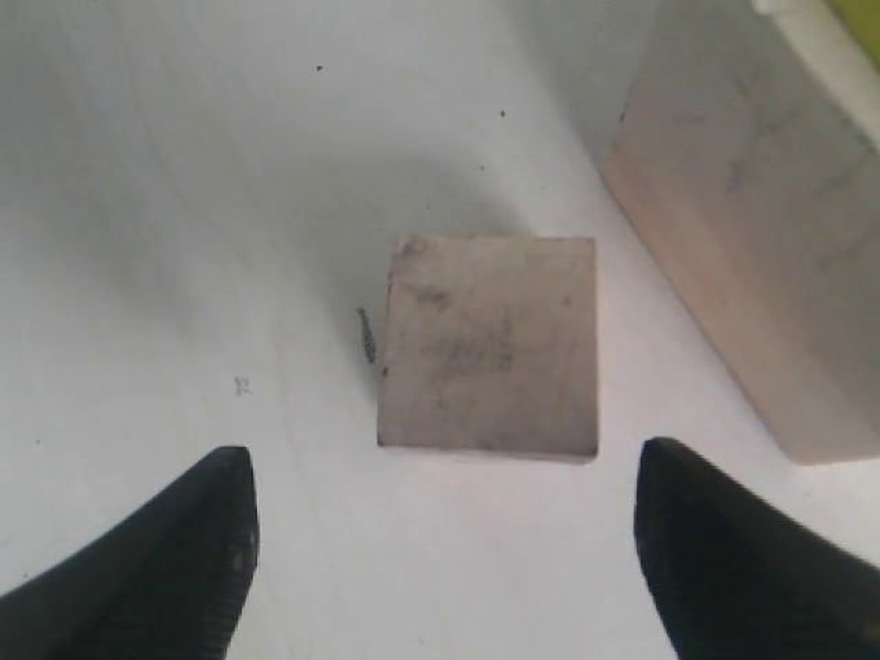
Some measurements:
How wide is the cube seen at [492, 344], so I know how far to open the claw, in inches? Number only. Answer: 1.5
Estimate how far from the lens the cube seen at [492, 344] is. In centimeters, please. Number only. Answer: 12.1
